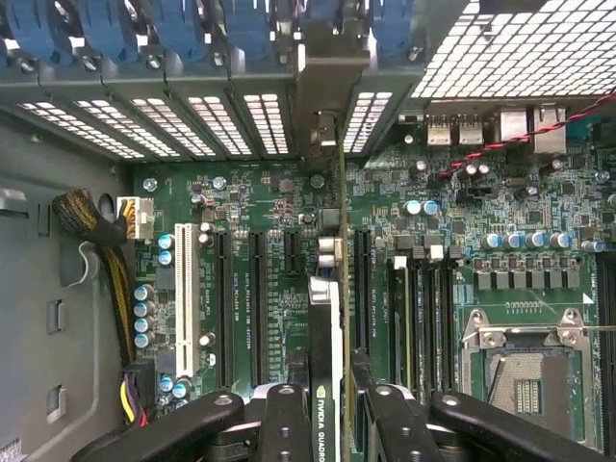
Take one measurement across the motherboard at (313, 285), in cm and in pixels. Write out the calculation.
True span ≈ 27.8 cm
Edges: (138, 285), (600, 285)
Span in the image = 600 - 138 = 462 px
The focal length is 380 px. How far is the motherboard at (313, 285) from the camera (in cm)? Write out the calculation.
Depth = focal length * true span / span in the image = 380 * 27.8 / 462 = 22.9 cm
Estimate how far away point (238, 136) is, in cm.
18.2
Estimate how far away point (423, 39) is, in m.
0.114
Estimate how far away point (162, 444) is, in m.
0.080
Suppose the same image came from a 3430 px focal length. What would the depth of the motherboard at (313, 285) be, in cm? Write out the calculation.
Depth = focal length * true span / span in the image = 3430 * 27.8 / 462 = 206.4 cm
